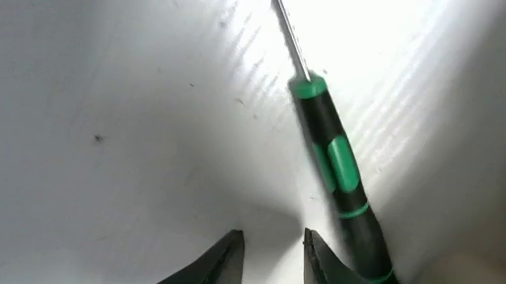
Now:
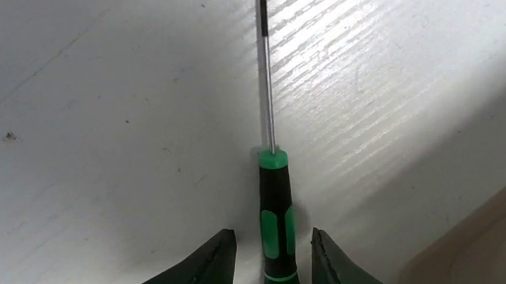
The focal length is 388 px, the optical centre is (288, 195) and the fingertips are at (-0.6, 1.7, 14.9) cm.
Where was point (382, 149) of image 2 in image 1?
[451, 20]
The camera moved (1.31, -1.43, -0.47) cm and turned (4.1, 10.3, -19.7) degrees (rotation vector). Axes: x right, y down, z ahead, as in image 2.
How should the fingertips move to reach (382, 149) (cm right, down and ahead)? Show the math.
In image 1: (451, 20)
Lens distortion: small
Without the rotation = (451, 20) rotated by (-4.1, -10.3, 19.7) degrees = (412, 110)
Disparity in y = 110 - 149 = -39 px
Pixels from centre = 110 - 195 = -85 px
Depth = (focal length · move down - pixels from centre · move ahead) / disparity = (388 · (-1.43) - (-85) · (-0.47)) / (-39) = (-554.84 - 39.95) / (-39) = -594.79 / (-39) = 15.3 cm
Right of the camera = (x - centre x) · depth / focal length = (382 - 288) · 15.3 / 388 = 3.7 cm
Down from the camera = (y - centre y) · depth / focal length = (149 - 195) · 15.3 / 388 = -1.8 cm
Offset = (right, down, depth) - fingertips = (3.7, -1.8, 15.3) - (-0.6, 1.7, 14.9) = (4.3, -3.5, 0.4) cm
Would the fingertips close on that exact spot? no
